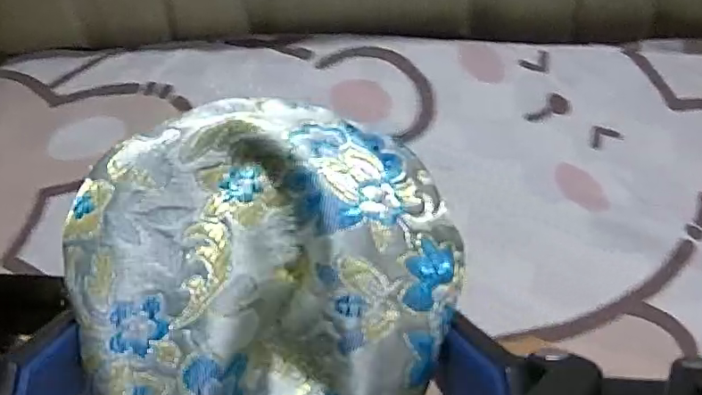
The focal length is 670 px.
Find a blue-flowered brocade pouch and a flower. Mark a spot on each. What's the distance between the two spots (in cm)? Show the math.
Blue-flowered brocade pouch: at (265, 258), depth ≈ 11.2 cm
Flower: at (142, 322), depth ≈ 10.8 cm
Gap in the image plane ≈ 2.3 cm
Depth gap = 11.2 − 10.8 = 0.4 cm
Distance = √(gap in the image plane² + depth gap²) = √(2.3² + 0.4²) = 2.3 cm
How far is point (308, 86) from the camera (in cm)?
50.8
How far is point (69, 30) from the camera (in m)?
0.606
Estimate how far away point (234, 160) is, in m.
0.119
